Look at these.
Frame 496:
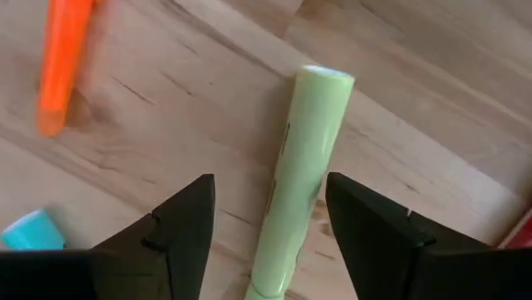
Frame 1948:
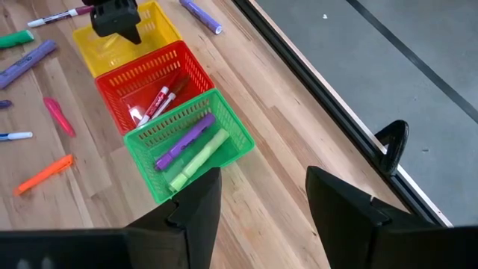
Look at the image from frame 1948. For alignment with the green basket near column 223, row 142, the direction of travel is left.
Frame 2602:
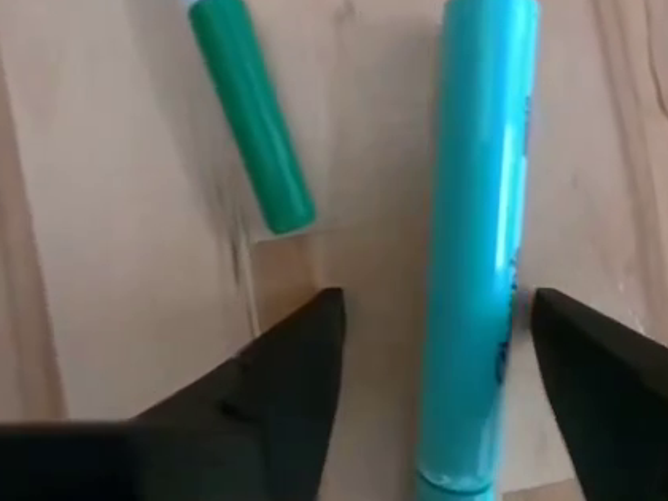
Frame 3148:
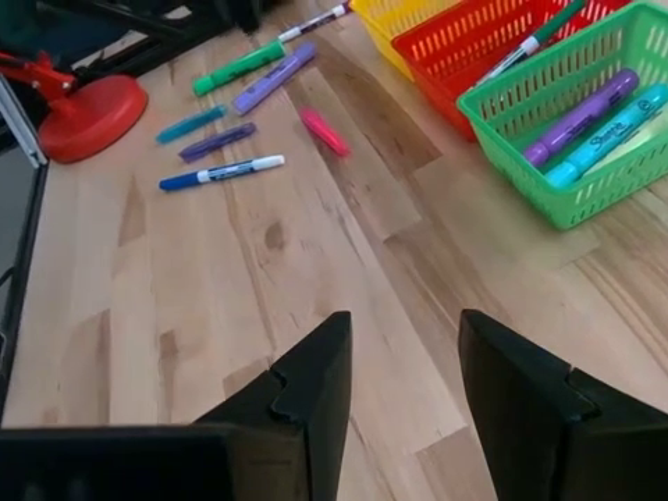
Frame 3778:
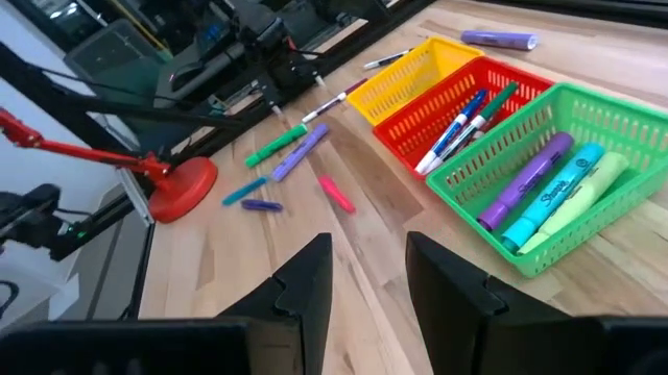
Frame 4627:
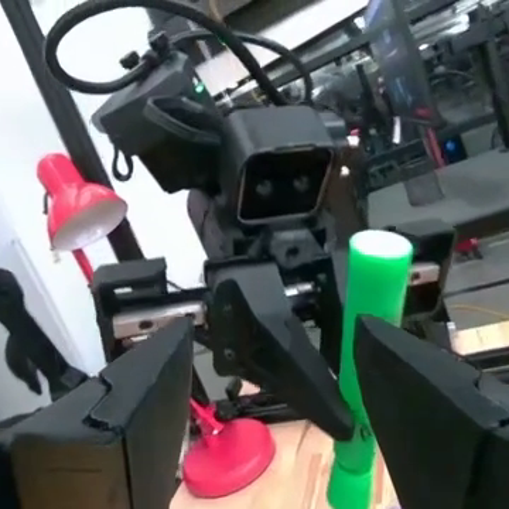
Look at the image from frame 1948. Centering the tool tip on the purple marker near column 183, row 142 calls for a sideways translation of 0.103 meters left.
